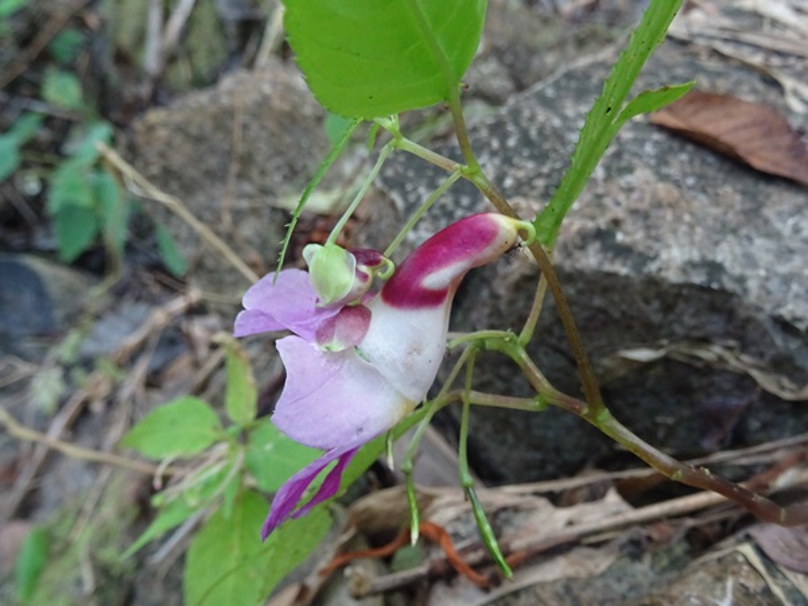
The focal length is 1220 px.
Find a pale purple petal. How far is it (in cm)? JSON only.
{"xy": [334, 397], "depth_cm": 16.0}
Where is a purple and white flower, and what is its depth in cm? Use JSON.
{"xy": [364, 345], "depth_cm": 16.3}
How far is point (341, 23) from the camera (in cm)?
15.2
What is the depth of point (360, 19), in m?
0.152
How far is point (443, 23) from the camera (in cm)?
15.6
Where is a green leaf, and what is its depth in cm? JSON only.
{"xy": [311, 189], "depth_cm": 15.6}
